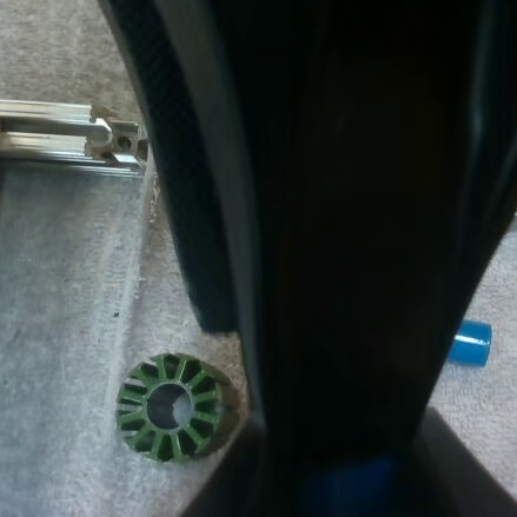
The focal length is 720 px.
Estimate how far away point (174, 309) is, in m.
0.300
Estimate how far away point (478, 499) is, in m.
0.069
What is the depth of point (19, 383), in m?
0.296
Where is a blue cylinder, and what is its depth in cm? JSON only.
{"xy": [471, 346], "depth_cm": 27.8}
